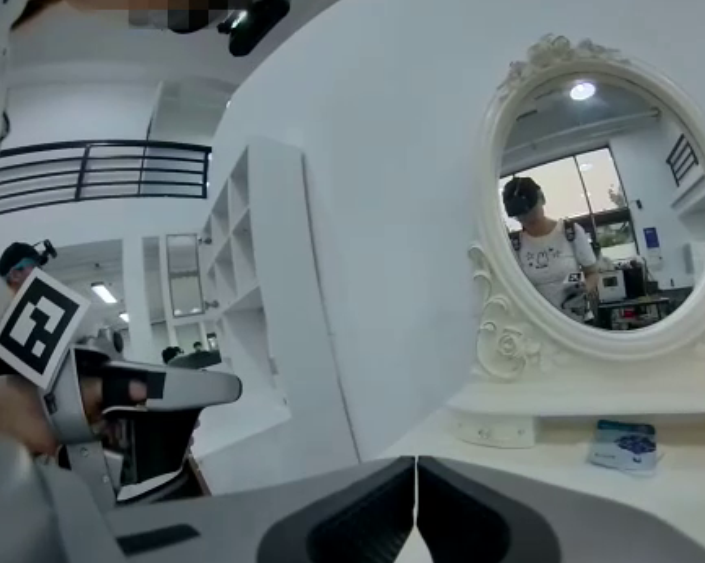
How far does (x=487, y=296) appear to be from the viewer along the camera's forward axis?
0.49 m

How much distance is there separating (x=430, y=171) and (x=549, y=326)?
19.92 inches

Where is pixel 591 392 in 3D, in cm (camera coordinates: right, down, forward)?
(41.3, 18.0, 27.0)

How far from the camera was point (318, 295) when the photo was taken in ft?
3.47

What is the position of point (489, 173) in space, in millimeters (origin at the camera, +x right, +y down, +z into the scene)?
(288, -255, 486)

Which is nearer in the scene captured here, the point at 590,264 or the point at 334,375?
the point at 590,264

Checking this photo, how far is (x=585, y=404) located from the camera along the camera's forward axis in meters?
0.25

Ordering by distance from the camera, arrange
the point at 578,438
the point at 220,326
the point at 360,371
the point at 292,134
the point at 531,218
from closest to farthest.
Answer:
1. the point at 578,438
2. the point at 531,218
3. the point at 360,371
4. the point at 292,134
5. the point at 220,326

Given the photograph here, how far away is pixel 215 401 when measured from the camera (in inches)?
7.09

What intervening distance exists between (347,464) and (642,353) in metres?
1.13

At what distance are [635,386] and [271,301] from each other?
1.06 m

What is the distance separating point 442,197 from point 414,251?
167 mm

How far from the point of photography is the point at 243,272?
1.17 meters

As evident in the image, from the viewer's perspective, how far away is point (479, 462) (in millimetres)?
320

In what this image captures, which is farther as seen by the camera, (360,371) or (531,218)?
(360,371)

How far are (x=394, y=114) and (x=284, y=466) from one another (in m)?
1.27

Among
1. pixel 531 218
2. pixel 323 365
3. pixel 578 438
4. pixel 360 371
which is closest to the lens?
pixel 578 438

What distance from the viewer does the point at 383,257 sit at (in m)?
0.79

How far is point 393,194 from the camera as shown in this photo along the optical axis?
0.76m

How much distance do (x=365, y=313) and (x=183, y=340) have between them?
2.86 metres

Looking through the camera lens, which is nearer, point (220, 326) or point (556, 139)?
point (556, 139)

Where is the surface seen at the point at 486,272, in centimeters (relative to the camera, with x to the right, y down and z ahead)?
(28.7, -2.9, 49.0)

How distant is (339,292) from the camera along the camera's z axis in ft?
3.22
